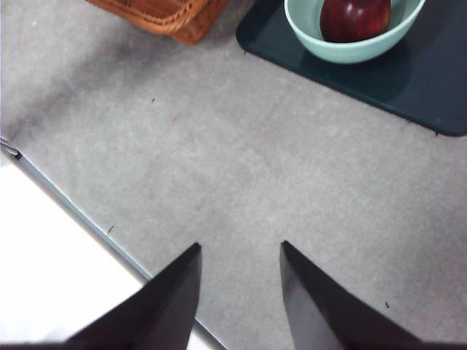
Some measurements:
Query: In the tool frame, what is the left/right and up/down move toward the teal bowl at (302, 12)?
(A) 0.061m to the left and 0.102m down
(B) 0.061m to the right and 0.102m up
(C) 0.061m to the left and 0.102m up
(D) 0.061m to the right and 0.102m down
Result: (B) 0.061m to the right and 0.102m up
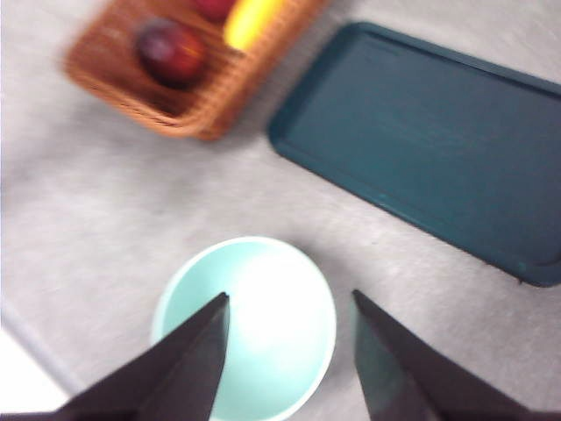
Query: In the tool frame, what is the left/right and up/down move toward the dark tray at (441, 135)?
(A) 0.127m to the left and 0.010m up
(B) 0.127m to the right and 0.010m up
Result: (B) 0.127m to the right and 0.010m up
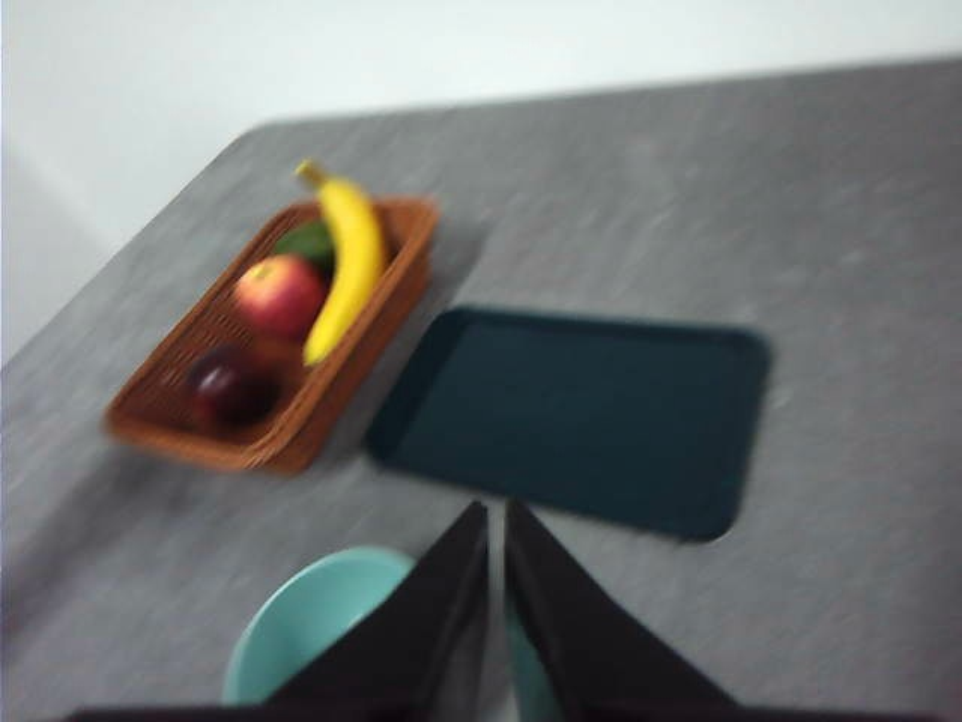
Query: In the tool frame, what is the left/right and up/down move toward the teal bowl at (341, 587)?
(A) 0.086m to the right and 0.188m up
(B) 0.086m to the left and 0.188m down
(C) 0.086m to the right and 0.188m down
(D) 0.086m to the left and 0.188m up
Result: (B) 0.086m to the left and 0.188m down
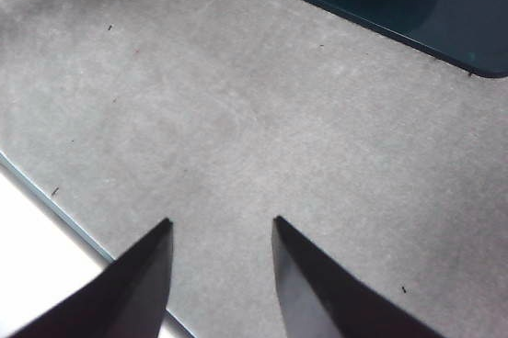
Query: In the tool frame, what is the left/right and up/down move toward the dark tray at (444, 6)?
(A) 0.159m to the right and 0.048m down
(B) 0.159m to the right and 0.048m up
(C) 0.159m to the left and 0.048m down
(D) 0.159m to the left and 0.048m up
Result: (B) 0.159m to the right and 0.048m up
